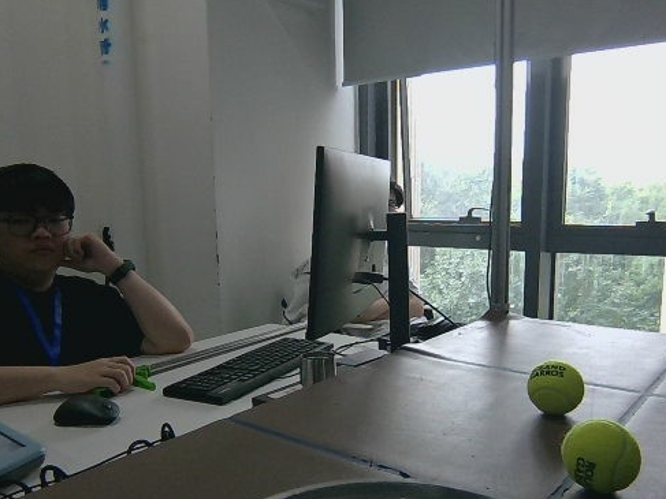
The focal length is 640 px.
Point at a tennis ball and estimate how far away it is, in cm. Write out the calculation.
Location: (601, 454)
Edges: (601, 420), (601, 492)
Apparent size = 492 - 420 = 72 px
Actual size: about 6.4 cm
Depth = focal length * actual size / apparent size = 640 * 6.4 / 72 = 56.9 cm
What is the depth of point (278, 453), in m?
0.685
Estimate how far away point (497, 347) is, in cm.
112.9
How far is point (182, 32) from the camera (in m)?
2.282
